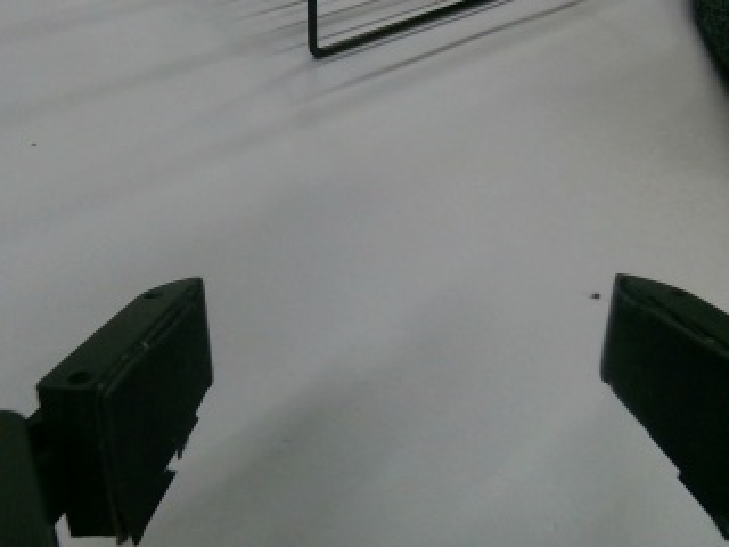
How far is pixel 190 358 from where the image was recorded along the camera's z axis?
0.278 ft

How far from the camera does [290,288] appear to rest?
6.32 inches

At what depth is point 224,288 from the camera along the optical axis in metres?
0.158

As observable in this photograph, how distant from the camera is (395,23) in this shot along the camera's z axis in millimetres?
262

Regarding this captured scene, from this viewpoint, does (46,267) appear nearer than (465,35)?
Yes

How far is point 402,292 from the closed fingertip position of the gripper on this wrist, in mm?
50

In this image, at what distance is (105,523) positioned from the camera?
2.52 inches

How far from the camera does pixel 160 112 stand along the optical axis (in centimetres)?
20.5

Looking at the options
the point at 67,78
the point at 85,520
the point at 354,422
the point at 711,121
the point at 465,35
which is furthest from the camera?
the point at 465,35

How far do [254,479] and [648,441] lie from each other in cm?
11.0

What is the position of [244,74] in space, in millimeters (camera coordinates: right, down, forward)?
(-55, -92, 226)

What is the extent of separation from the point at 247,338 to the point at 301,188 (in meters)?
0.066

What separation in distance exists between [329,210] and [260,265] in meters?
0.034

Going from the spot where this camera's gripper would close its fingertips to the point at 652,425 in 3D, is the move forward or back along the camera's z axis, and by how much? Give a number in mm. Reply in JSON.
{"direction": "back", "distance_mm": 30}

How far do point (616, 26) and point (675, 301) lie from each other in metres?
0.268

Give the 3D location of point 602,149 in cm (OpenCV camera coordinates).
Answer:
(10.4, -5.4, 21.8)

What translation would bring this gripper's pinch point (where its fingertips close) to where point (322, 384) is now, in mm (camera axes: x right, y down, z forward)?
(-20, 24, 29)

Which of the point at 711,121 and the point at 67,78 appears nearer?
the point at 67,78

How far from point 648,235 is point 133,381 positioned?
188 millimetres

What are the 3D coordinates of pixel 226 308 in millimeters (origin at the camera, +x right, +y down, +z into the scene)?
(-43, 11, 154)

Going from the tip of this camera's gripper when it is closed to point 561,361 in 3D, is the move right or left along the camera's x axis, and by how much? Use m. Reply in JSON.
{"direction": "right", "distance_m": 0.053}

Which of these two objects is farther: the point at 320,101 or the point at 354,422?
the point at 320,101

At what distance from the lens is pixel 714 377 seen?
2.79 inches

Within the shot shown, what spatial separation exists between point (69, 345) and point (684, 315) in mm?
150

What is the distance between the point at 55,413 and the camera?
0.061 m

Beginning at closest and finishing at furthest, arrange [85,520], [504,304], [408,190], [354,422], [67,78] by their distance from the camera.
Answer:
[85,520] → [354,422] → [504,304] → [408,190] → [67,78]

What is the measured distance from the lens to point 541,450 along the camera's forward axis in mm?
137
